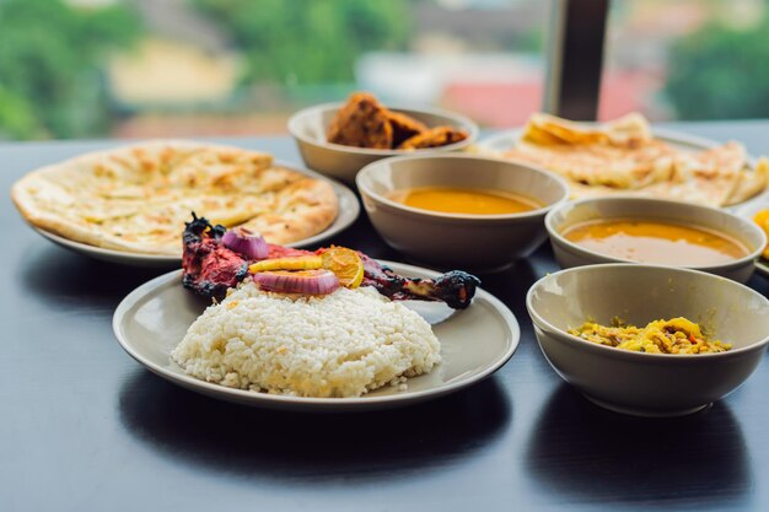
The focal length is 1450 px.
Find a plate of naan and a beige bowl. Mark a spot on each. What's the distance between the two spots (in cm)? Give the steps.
Plate of naan: at (173, 189), depth ≈ 116.0 cm
Beige bowl: at (659, 214), depth ≈ 102.1 cm
Offset across the image ≈ 36.3 cm
Depth offset = 116.0 - 102.1 = 13.9 cm
Straight-line distance = √(offset across the image² + depth offset²) = √(36.3² + 13.9²) = 38.9 cm
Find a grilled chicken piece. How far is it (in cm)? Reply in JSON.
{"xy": [234, 268], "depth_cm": 90.1}
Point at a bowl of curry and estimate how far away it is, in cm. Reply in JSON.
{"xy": [654, 236], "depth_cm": 99.9}
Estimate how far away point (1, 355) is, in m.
0.889
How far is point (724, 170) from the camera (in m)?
1.170
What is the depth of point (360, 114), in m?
1.180
